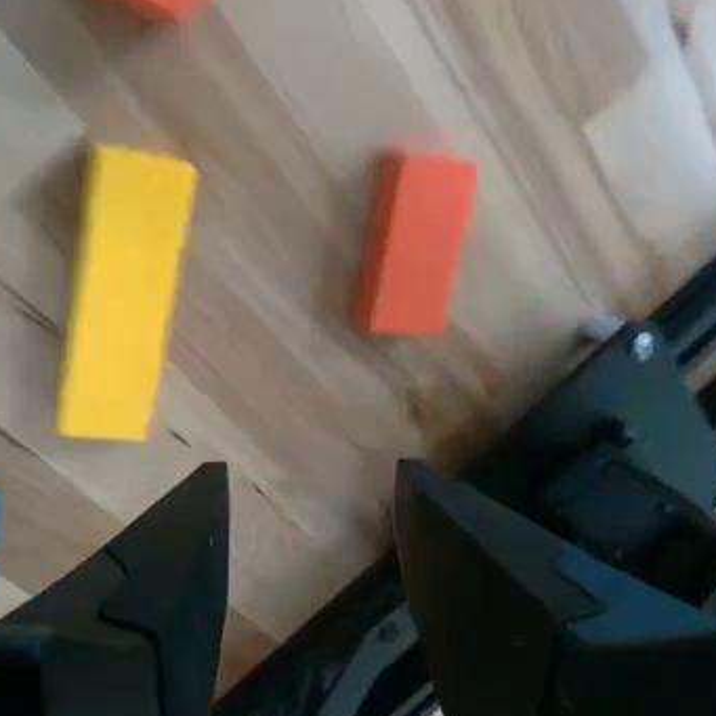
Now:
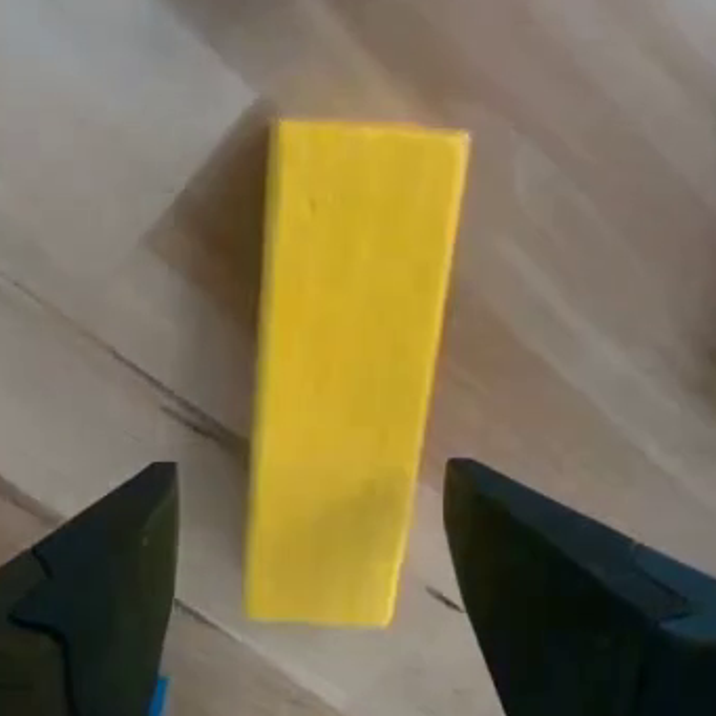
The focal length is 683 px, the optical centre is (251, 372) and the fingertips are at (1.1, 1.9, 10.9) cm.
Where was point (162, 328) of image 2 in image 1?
[17, 257]
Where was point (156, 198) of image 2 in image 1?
[18, 177]
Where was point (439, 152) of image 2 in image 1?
[179, 173]
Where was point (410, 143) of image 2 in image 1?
[164, 166]
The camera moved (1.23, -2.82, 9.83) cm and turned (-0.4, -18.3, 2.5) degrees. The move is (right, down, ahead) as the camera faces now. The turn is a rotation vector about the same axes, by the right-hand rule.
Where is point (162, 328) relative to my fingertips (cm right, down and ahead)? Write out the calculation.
In image 1: (17, 257)
Lens distortion: small
Without the rotation = (17, 257) rotated by (0.4, 18.3, -2.5) degrees = (239, 264)
Shift in x = 239 - 162 = 77 px
Pixels from centre = 239 - 251 = -12 px
Depth = (focal length * move right - pixels from centre * move ahead) / shift = (683 * 1.23 - (-12) * 9.83) / 77 = (840.09 - (-117.96)) / 77 = 958.05 / 77 = 12.4 cm
Right of the camera = (x - centre x) * depth / focal length = (162 - 251) * 12.4 / 683 = -1.6 cm
Down from the camera = (y - centre y) * depth / focal length = (328 - 372) * 12.4 / 683 = -0.8 cm
Offset = (right, down, depth) - fingertips = (-1.6, -0.8, 12.4) - (1.1, 1.9, 10.9) = (-2.7, -2.7, 1.5) cm
Would closing now pinch that exact spot? no
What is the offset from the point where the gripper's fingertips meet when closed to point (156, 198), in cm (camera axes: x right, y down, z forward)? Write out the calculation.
In image 1: (18, 177)
Lens distortion: small
Without the rotation = (18, 177) rotated by (0.4, 18.3, -2.5) degrees = (237, 188)
Shift in x = 237 - 156 = 81 px
Pixels from centre = 237 - 251 = -14 px
Depth = (focal length * move right - pixels from centre * move ahead) / shift = (683 * 1.23 - (-14) * 9.83) / 81 = (840.09 - (-137.62)) / 81 = 977.71 / 81 = 12.1 cm
Right of the camera = (x - centre x) * depth / focal length = (156 - 251) * 12.1 / 683 = -1.7 cm
Down from the camera = (y - centre y) * depth / focal length = (198 - 372) * 12.1 / 683 = -3.1 cm
Offset = (right, down, depth) - fingertips = (-1.7, -3.1, 12.1) - (1.1, 1.9, 10.9) = (-2.8, -5.0, 1.2) cm
Would closing now pinch that exact spot? no
